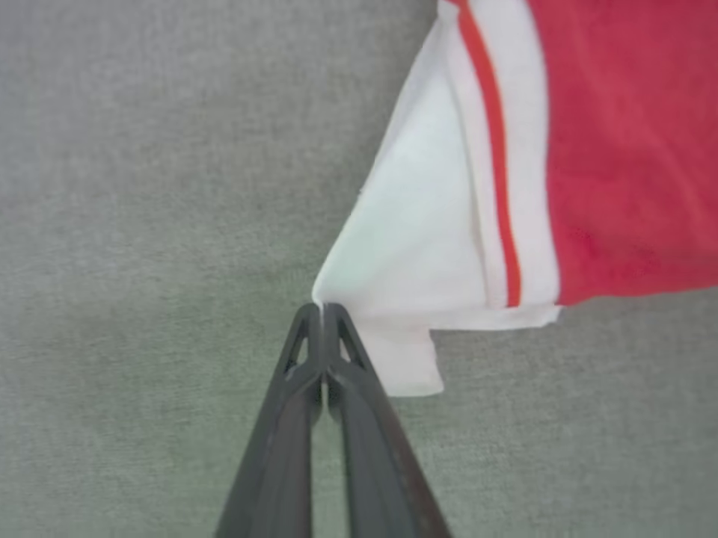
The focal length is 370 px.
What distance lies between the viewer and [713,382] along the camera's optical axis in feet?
0.394

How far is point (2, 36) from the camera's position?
15.2 cm

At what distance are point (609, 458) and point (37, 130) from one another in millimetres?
255

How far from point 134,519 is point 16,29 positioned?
230 millimetres

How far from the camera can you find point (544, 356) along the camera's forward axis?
0.123m

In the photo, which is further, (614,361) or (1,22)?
(1,22)

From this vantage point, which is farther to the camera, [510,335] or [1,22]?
[1,22]

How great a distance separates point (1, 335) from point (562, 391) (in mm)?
221

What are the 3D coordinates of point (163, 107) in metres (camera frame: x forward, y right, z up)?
(0.136, -0.078, 0.065)

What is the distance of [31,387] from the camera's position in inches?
5.41

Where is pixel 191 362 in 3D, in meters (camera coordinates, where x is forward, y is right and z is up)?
(0.131, -0.062, -0.035)

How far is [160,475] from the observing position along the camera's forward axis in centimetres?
13.2

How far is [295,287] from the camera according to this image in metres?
0.127

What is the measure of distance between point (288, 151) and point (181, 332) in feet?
0.255

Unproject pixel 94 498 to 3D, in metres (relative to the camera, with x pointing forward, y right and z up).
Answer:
(0.134, -0.105, -0.092)

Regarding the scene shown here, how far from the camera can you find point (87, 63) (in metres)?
0.143

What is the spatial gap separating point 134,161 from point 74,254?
46mm

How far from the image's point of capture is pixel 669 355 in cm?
12.0

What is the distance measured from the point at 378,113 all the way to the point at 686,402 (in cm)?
13.7

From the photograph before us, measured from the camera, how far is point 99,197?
0.137m
